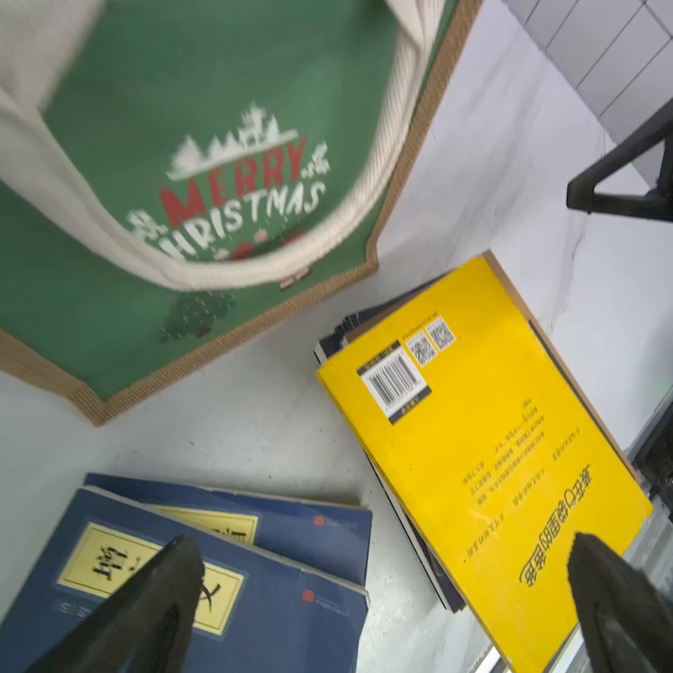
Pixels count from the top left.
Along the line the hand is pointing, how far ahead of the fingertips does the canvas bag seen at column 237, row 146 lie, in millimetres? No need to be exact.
About 98 millimeters
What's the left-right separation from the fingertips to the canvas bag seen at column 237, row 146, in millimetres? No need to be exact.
Left: 54 millimeters
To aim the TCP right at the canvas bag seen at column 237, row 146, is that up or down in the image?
Up
